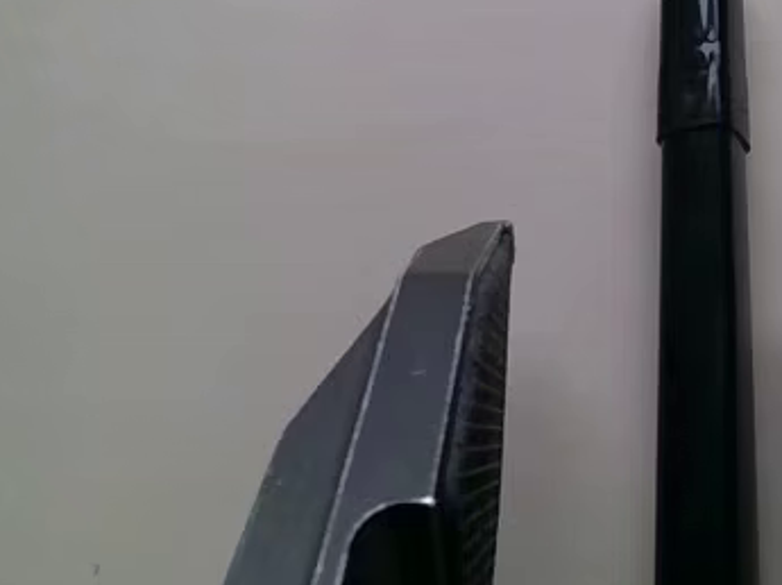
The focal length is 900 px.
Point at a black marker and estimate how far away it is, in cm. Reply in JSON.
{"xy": [701, 409], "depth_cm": 10.0}
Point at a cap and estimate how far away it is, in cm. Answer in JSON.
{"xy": [701, 35], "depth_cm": 11.6}
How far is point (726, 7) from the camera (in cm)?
11.8
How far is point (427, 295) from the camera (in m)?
0.08
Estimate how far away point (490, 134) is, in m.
0.13
